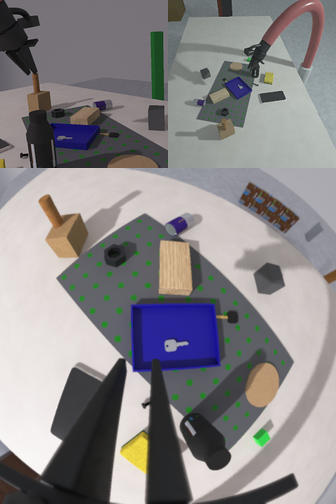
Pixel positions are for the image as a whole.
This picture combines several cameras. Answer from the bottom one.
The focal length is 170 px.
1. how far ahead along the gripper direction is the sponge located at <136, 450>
0.039 m
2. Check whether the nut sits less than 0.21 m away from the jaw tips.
Nope
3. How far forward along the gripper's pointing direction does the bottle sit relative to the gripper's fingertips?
0.014 m
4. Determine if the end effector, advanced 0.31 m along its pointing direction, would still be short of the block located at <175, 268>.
Nope
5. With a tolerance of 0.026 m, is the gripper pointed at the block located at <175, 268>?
Nope
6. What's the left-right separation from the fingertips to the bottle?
Right by 0.069 m
